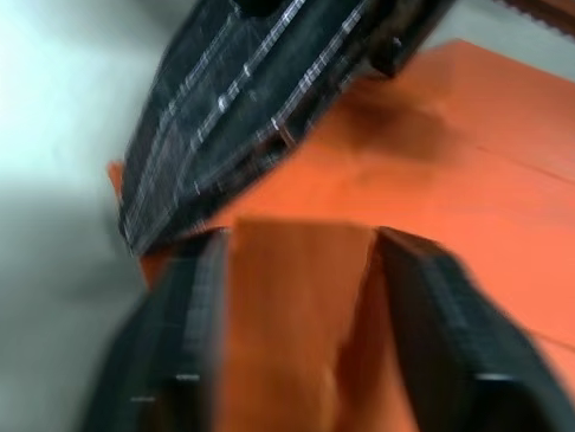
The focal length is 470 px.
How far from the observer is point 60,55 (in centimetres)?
13.0

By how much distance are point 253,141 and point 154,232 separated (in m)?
0.026

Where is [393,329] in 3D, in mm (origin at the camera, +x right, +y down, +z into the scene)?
(19, 20, 85)

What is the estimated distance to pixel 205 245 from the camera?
81 mm

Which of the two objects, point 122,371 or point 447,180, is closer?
point 122,371

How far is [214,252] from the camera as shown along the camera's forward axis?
7.9 cm

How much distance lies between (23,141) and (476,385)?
0.372 feet

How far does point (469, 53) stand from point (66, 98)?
0.403 ft

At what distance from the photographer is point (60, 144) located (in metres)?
0.115

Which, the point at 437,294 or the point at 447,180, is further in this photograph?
the point at 447,180

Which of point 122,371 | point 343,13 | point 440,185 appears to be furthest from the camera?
point 440,185

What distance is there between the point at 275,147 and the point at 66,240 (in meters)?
0.053

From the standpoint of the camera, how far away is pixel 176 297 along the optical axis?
69 millimetres

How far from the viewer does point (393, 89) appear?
14.2cm

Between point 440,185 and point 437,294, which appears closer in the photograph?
point 437,294

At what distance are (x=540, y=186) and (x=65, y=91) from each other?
0.442 feet

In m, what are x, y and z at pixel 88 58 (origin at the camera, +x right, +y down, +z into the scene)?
(-0.057, -0.045, 0.130)

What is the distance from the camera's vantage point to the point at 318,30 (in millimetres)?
86

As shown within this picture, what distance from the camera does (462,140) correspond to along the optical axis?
0.138 metres

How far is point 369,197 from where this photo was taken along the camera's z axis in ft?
0.375

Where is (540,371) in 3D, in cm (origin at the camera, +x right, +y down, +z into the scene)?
(3.4, 2.1, 6.3)

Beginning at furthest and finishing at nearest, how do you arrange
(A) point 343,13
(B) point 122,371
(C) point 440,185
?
(C) point 440,185
(A) point 343,13
(B) point 122,371

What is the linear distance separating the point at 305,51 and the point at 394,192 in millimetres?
45
